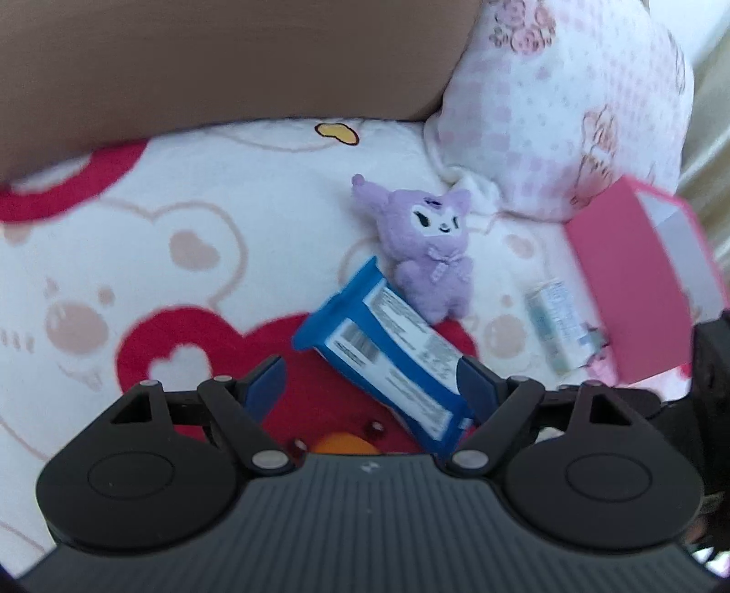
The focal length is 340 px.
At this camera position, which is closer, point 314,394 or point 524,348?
point 314,394

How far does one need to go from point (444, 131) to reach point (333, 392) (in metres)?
0.257

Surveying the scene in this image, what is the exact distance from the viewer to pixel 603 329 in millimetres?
309

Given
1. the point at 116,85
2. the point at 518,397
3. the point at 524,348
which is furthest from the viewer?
the point at 524,348

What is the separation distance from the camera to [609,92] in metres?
0.291

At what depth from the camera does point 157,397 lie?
0.078 m

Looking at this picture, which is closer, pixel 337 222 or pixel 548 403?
pixel 548 403

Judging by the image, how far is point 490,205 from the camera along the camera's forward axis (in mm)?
306

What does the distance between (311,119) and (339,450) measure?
27.0 cm

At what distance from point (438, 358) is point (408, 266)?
0.065 metres

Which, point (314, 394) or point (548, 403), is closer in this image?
point (548, 403)

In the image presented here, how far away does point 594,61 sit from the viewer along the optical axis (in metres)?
0.262

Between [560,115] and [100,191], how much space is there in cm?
42.0

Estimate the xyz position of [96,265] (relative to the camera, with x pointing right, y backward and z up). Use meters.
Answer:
(-0.180, -0.173, 0.011)

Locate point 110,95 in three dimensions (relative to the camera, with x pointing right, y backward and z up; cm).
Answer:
(-18.7, -16.5, 13.5)

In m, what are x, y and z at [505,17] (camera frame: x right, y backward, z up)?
(0.133, -0.235, 0.256)

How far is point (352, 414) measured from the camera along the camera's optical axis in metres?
0.195

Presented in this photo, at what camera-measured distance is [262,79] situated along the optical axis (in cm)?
22.5

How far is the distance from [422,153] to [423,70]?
0.280 ft

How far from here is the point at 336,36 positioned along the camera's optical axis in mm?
215

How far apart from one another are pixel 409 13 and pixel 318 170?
0.158m

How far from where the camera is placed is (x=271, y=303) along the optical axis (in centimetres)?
20.8

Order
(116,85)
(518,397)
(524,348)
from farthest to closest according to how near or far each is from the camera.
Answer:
(524,348), (116,85), (518,397)
